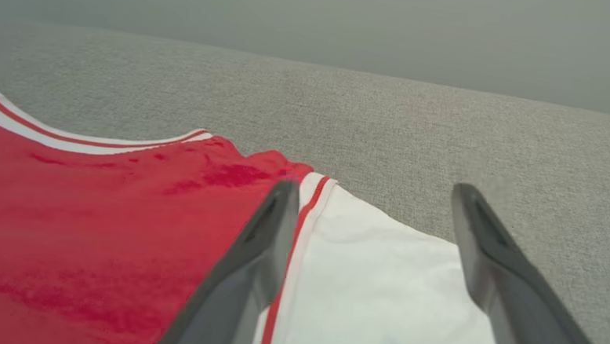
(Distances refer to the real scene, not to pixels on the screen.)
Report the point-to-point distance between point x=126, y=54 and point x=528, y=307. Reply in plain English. About 31.1 cm.
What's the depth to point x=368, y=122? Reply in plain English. I'd say 25.6 cm.
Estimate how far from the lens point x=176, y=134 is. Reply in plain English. Maybe 22.9 cm.
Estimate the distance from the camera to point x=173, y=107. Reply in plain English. 25.0 cm or so.
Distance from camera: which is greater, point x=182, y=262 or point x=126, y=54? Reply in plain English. Point x=126, y=54 is more distant.
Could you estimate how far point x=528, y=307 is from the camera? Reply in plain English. 6.6 cm or so.
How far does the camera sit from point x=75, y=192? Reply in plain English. Point x=75, y=192 sits about 19.6 cm away.
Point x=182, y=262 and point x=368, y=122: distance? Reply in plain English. Best guess: 14.4 cm.
